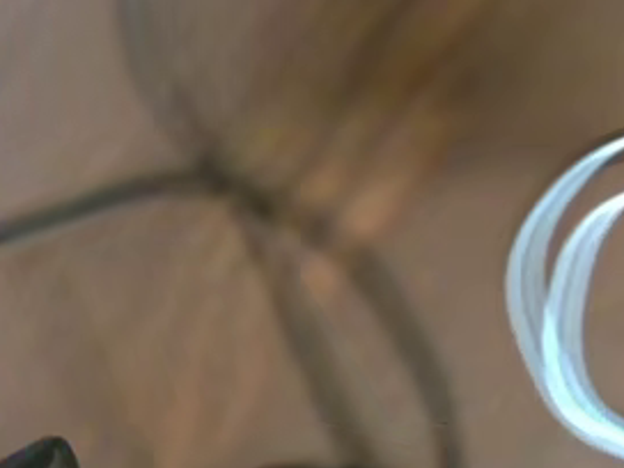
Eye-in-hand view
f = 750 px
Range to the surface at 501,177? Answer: 11.0 inches.
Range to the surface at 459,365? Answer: 10.8 inches.
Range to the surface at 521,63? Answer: 11.1 inches.
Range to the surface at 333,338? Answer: 11.7 inches.
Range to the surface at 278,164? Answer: 12.5 inches.
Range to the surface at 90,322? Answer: 13.4 inches.
